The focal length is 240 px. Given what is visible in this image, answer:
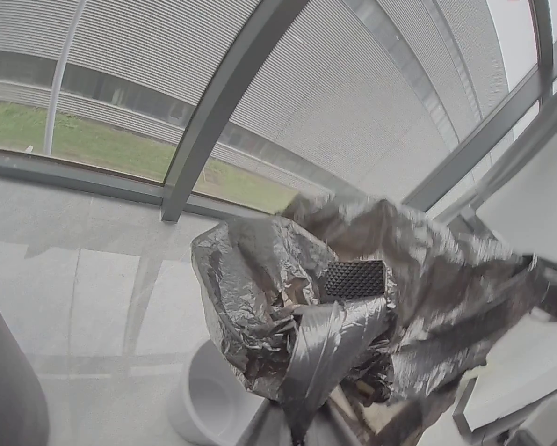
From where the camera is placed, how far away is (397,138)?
1.059 metres

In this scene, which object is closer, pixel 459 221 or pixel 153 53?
pixel 153 53

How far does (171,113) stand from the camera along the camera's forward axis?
0.693m

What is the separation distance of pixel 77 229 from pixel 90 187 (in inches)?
6.55

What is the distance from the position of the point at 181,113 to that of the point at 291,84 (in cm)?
35.6

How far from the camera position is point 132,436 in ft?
1.089

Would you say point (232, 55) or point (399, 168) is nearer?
point (232, 55)

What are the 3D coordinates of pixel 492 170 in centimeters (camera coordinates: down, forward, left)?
(-41.1, 129.5, -143.6)

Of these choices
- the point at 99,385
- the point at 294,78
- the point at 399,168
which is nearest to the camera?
the point at 99,385

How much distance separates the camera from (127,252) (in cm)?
65.4

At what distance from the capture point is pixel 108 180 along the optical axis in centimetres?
73.1

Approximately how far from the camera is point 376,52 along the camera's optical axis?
28.82 inches

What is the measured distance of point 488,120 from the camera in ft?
3.624

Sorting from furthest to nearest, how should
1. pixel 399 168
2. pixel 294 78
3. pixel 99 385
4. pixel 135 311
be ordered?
1. pixel 399 168
2. pixel 294 78
3. pixel 135 311
4. pixel 99 385

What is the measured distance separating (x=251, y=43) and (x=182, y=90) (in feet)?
0.783

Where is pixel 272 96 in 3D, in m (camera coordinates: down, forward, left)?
(-0.416, 0.762, 0.023)

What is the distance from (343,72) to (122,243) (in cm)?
90.0

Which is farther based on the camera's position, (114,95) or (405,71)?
(405,71)

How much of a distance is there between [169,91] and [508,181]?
77.70 inches

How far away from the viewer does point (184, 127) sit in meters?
0.740

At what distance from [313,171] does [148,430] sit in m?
1.041

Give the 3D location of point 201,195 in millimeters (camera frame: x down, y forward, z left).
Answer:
(-114, 961, 307)

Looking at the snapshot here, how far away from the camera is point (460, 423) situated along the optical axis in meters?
0.830
